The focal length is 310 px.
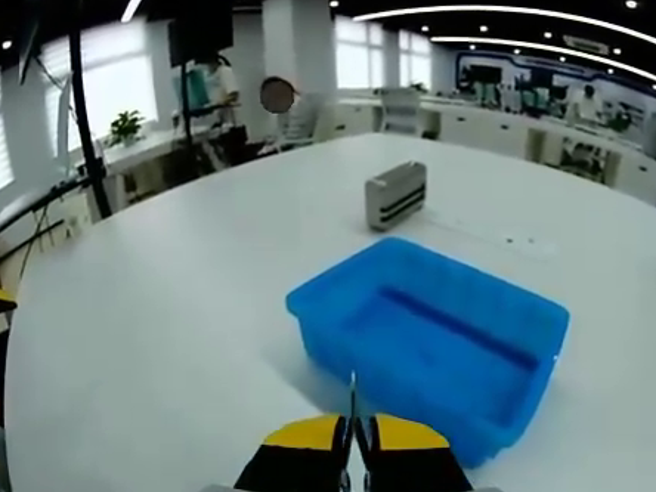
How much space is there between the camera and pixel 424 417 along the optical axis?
147 millimetres

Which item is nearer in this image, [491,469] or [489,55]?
[491,469]

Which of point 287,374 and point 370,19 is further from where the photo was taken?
point 370,19

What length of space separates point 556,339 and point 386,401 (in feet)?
0.381

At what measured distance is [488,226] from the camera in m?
0.392

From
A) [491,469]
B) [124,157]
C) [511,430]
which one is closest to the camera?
[511,430]

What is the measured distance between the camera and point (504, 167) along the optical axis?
2.199ft

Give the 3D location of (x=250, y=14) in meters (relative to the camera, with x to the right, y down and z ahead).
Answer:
(-1.306, -3.678, 3.833)

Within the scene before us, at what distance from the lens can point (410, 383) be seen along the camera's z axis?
0.474ft

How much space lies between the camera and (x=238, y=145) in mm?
2483

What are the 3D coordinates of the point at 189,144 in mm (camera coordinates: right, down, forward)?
(-842, -621, 1693)

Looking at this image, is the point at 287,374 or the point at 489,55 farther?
the point at 489,55

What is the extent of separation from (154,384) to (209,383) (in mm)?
50

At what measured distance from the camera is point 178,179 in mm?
2329

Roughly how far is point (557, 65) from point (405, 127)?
3938mm

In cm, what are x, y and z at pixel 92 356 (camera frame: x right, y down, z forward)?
(-23.2, 10.1, 22.5)

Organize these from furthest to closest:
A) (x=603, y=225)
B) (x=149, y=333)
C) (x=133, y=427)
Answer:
(x=603, y=225) > (x=149, y=333) > (x=133, y=427)

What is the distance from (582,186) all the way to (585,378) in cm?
62.9

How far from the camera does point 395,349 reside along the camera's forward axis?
0.724 ft

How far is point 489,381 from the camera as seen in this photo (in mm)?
182

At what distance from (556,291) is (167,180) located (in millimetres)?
2746

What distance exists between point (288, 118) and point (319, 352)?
85.08 inches

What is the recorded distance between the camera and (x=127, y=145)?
2.286 meters
